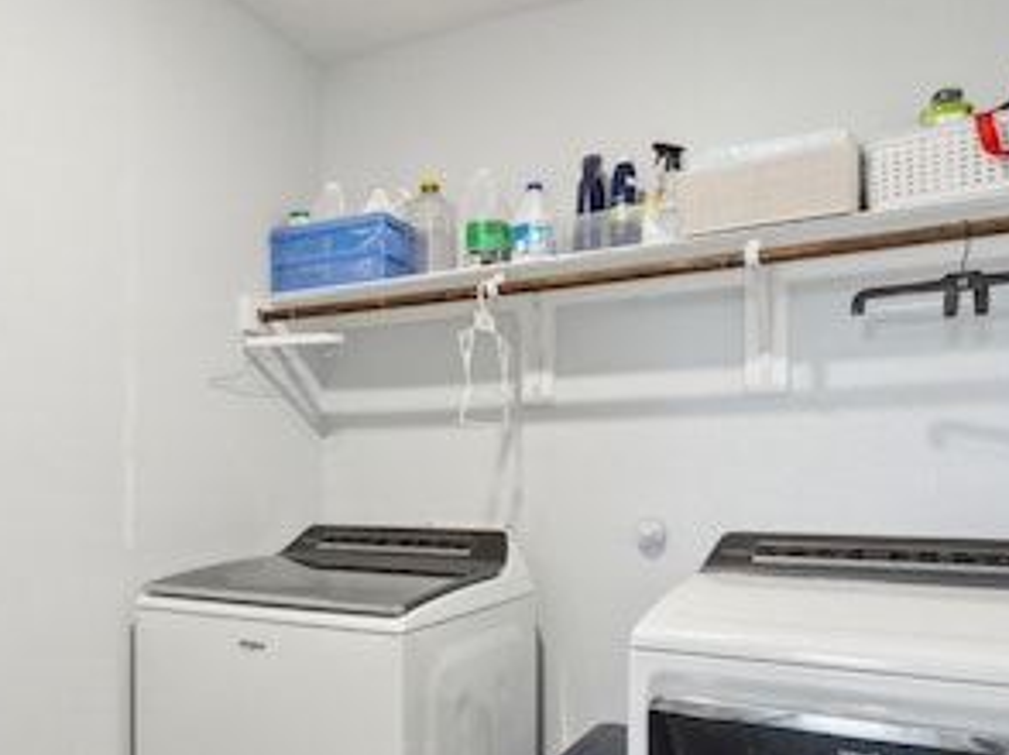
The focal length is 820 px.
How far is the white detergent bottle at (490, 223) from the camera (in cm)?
195.7
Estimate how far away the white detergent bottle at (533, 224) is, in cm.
193.0
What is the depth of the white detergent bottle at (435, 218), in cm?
217.2
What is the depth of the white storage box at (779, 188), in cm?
160.5
